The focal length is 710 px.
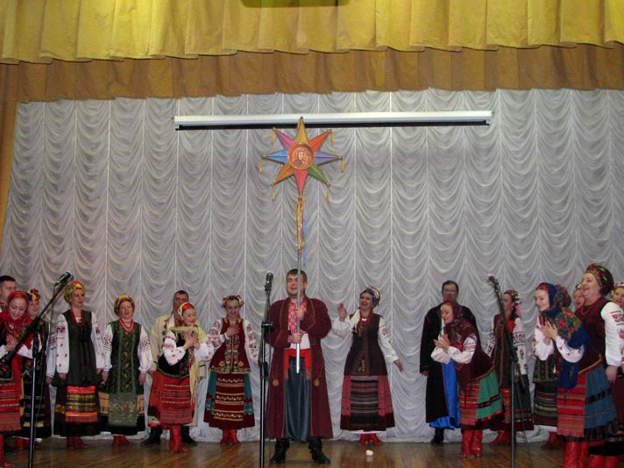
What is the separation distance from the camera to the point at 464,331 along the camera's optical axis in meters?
5.93

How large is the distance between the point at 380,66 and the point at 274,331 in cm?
298

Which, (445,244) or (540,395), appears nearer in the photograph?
(540,395)

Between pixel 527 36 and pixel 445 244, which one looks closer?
pixel 527 36

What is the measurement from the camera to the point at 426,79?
707cm

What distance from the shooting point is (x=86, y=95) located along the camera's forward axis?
740cm

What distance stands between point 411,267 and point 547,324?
258 cm

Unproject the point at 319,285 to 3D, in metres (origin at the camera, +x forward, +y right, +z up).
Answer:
(7.26, 0.08, -0.53)

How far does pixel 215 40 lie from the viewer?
6427 mm

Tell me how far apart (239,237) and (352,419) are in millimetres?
2239

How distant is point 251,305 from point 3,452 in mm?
2678

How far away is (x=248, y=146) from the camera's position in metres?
7.55

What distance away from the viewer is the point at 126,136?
25.2 ft

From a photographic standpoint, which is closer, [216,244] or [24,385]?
[24,385]

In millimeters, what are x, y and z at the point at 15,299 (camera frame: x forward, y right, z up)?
(5347, -2251, -495)

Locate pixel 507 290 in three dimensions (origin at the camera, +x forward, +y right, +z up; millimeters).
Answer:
(6770, 1868, -540)

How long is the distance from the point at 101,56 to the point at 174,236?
196cm

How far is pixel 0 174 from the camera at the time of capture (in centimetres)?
753

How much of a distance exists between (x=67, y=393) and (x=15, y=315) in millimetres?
1273

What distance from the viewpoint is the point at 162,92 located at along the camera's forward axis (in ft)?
24.1

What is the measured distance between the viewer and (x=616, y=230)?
280 inches
